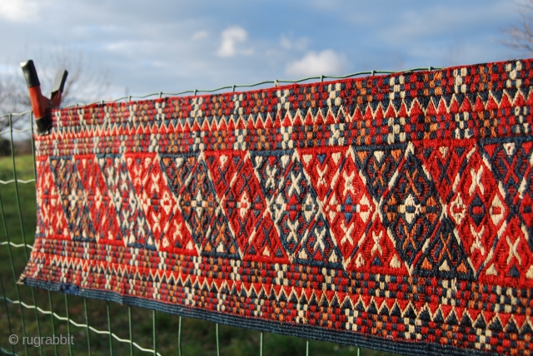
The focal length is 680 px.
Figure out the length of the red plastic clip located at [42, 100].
10.5 cm
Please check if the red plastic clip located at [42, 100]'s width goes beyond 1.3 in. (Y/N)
Y
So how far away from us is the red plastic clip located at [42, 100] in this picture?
96.4 cm
